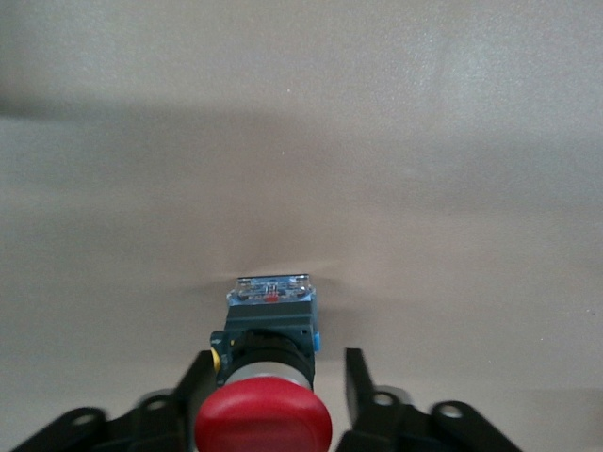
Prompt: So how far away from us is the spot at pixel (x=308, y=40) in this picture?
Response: Approximately 14 cm.

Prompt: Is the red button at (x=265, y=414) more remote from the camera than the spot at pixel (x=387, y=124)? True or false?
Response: false

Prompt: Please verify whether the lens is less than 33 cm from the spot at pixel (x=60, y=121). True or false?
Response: true

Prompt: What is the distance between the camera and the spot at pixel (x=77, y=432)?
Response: Roughly 10 cm.

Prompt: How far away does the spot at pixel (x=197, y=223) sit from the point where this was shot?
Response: About 16 cm.

